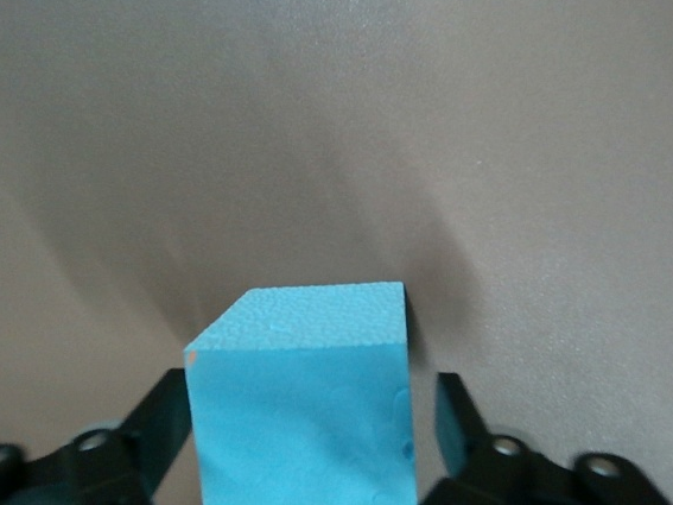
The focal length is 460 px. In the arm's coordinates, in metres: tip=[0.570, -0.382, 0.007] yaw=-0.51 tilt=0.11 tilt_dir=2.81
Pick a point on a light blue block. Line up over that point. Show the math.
Light blue block: at (300, 398)
Where the gripper would land: (314, 399)
Offset right in the image ≈ 0.005 m, ignoring height (the point only appears left of the landing spot because of the viewpoint)
Offset up in the image ≈ 0.022 m
Image right, in the arm's axes = (cos(yaw), sin(yaw)) = (cos(-0.51), sin(-0.51)) = (0.873, -0.488)
Image up, in the arm's axes = (-sin(yaw), cos(yaw)) = (0.488, 0.873)
Move = offset right × image right + offset up × image up = 0.005 × (0.873, -0.488) + 0.022 × (0.488, 0.873) = (0.015, 0.017) m
New position = tip + move = (0.570, -0.382) + (0.015, 0.017) = (0.585, -0.365) m
Distance to move = √(0.015² + 0.017²) = 0.023 m
Lined up already (within 0.02 m)? 0.023 ≥ 0.02, so no
